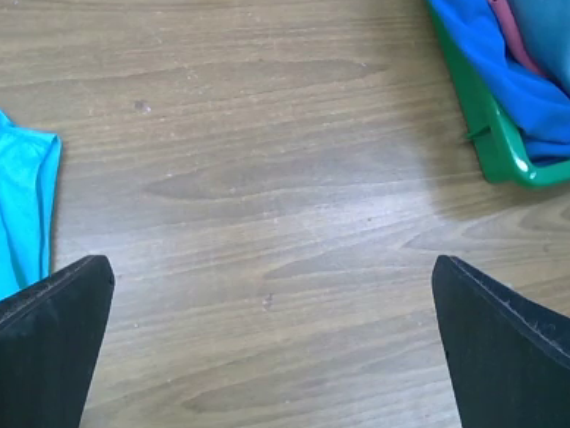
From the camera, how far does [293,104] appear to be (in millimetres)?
397

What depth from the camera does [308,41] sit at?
407mm

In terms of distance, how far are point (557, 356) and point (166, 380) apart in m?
0.302

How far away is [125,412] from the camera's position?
0.344 metres

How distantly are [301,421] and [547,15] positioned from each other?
29.3 centimetres

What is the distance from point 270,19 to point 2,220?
22.1 cm

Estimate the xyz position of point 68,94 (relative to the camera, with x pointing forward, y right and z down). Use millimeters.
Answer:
(372, -141, -77)

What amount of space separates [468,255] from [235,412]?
7.44 inches

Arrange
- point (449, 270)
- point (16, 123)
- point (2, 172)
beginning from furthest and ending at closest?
point (16, 123), point (2, 172), point (449, 270)

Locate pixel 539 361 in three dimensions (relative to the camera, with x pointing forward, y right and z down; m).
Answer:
(0.086, 0.039, 0.022)

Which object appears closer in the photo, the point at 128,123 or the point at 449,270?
the point at 449,270

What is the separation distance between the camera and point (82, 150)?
1.204 ft

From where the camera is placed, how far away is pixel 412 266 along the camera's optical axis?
391 millimetres

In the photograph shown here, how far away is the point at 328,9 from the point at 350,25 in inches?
0.78

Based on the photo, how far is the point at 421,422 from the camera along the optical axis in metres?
0.374

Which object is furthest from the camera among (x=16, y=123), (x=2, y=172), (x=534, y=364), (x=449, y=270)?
(x=16, y=123)

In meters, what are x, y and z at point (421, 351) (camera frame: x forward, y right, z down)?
(0.382, 0.091, 0.091)

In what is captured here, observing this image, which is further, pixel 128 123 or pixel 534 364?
pixel 128 123

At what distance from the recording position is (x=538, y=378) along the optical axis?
0.087 m

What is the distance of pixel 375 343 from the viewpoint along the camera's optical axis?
378 mm

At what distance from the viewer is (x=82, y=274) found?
13.3 centimetres

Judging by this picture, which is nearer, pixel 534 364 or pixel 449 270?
pixel 534 364

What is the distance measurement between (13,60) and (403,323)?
30.7cm
